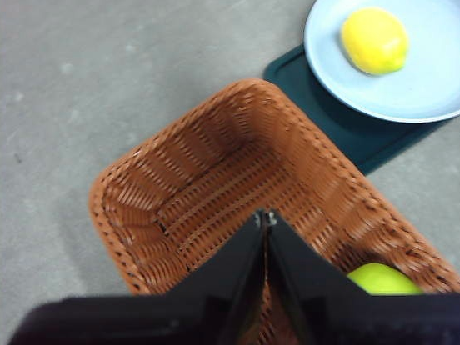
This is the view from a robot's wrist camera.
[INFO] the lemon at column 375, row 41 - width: 69 mm
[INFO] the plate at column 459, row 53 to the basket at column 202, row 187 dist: 308 mm
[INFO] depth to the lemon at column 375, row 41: 377 mm
